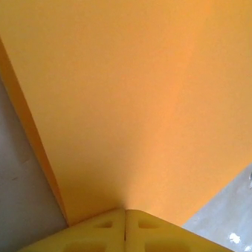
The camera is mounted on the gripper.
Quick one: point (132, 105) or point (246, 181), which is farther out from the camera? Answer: Point (246, 181).
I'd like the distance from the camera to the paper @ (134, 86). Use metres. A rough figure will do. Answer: 0.08 m.
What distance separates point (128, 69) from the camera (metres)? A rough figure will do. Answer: 0.08 m.
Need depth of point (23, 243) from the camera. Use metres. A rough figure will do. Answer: 0.07 m.
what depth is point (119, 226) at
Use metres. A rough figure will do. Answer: 0.08 m.
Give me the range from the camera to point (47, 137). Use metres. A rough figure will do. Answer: 0.07 m.
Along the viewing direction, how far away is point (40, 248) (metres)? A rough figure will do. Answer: 0.07 m.
